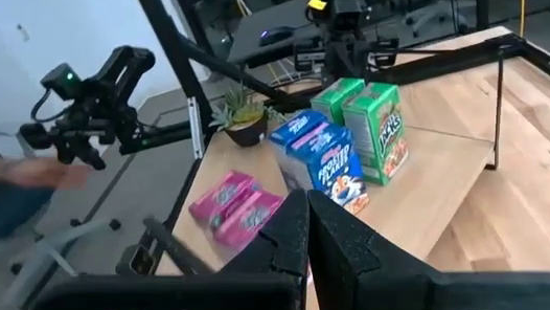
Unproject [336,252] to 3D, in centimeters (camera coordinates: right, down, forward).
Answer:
(1.3, 2.0, 7.1)

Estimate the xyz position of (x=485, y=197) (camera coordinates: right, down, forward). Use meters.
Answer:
(0.292, 0.059, 0.466)

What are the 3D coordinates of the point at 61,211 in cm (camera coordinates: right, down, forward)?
(-154.7, 40.4, 246.7)

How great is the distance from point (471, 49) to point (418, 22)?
113.01 inches

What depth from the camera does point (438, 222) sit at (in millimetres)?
404

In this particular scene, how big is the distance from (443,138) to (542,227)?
0.564ft

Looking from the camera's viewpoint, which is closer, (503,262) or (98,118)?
(503,262)

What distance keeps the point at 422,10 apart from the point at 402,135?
3517 mm

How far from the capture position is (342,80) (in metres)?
0.506

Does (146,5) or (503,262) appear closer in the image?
(503,262)

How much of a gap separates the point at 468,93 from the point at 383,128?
1.135 ft

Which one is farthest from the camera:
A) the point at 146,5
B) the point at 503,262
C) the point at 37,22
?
the point at 37,22

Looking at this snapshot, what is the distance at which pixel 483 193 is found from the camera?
1.547 ft

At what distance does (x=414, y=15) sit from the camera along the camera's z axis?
340.0cm

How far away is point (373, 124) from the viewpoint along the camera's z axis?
1.404 feet

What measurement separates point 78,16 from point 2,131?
137.9 centimetres

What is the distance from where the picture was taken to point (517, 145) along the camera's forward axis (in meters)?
0.521

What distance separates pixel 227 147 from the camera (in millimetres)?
807

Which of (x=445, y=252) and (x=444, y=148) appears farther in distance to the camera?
(x=444, y=148)

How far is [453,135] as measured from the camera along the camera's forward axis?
1.697 feet

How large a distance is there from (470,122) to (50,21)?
3.200 meters

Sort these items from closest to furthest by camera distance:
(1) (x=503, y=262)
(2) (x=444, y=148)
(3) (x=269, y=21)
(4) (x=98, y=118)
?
1. (1) (x=503, y=262)
2. (2) (x=444, y=148)
3. (4) (x=98, y=118)
4. (3) (x=269, y=21)

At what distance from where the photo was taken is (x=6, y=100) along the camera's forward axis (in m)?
2.406
